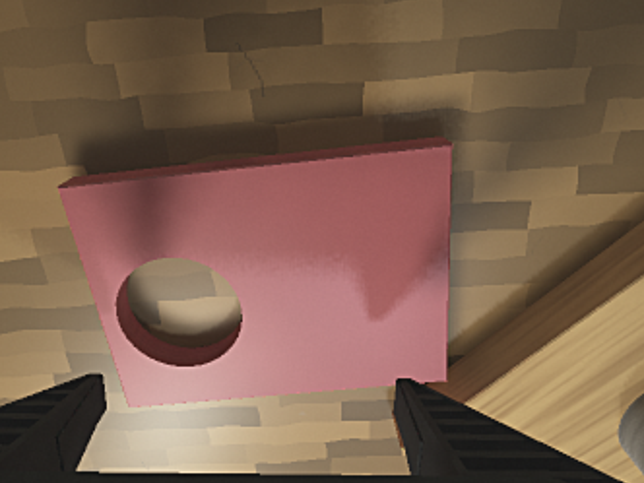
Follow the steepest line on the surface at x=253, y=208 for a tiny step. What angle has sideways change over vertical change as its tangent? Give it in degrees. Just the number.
90
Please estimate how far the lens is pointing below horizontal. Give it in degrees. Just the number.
68
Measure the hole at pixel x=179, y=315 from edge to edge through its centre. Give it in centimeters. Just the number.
4
